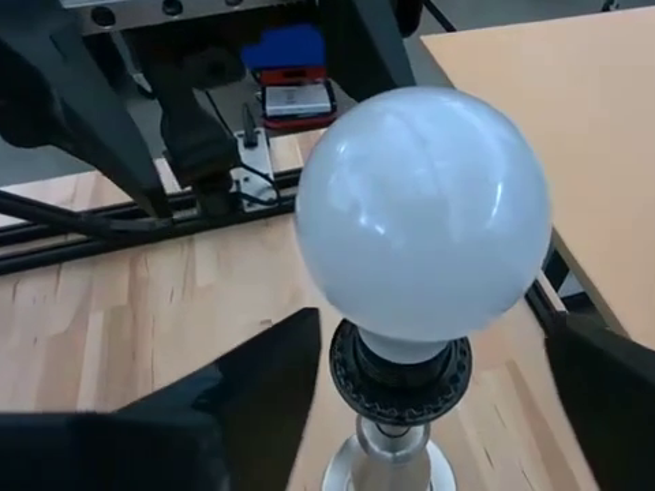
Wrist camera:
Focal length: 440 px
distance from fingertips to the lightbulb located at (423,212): 0.04 metres
